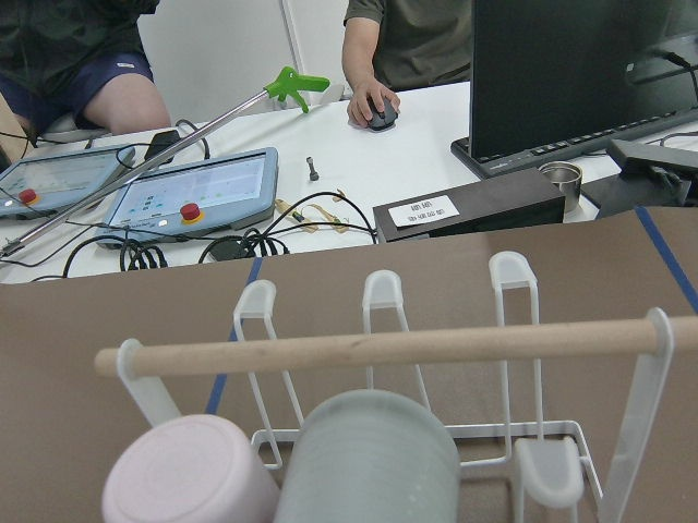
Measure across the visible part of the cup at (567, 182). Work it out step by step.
Actual size ≈ 6.5 cm
Endpoints: (555, 162), (579, 201)
Size in pixels = √((579 - 555)² + (201 - 162)²) = 46 px
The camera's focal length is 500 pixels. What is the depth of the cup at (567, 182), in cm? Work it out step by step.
Distance = focal length × actual size / size in pixels = 500 × 6.5 / 46 = 70.7 cm
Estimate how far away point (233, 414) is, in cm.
40.5
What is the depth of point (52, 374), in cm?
47.7
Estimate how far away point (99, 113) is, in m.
1.374
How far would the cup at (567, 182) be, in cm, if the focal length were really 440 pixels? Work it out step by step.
Distance = focal length × actual size / size in pixels = 440 × 6.5 / 46 = 62.2 cm
